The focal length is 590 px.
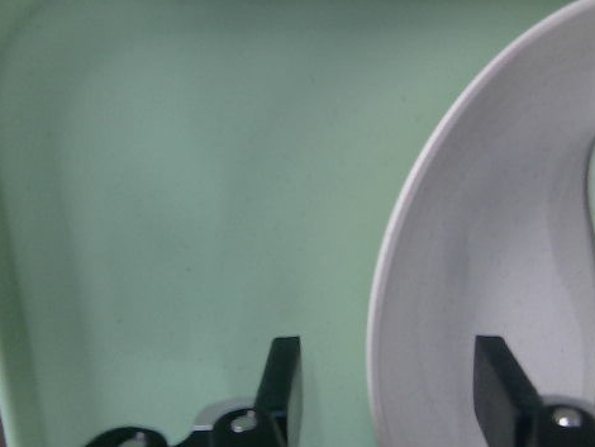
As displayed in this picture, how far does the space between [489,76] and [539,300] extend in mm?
83

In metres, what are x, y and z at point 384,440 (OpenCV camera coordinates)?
(0.025, 0.061, 0.166)

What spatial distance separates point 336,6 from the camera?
0.532 ft

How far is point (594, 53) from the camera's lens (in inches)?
6.87

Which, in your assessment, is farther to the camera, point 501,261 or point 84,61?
point 501,261

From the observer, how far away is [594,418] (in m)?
0.107

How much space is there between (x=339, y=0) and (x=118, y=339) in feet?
0.360

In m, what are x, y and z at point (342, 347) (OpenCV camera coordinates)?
(0.014, 0.037, 0.178)

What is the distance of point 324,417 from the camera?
180mm

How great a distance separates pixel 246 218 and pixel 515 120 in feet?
0.281

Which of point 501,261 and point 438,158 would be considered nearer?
point 438,158

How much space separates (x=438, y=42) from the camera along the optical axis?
0.561 feet

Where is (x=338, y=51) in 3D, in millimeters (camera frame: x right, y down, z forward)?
(11, -48, 164)

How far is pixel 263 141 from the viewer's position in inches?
6.43

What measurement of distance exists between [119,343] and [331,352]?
0.060 metres

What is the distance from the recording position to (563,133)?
182mm

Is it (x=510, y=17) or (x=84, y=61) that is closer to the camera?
(x=84, y=61)

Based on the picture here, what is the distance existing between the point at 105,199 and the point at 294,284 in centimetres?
5.6

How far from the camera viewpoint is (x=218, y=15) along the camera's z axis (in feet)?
0.512

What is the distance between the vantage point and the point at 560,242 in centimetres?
18.9

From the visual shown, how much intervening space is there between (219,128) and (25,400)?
0.086 meters
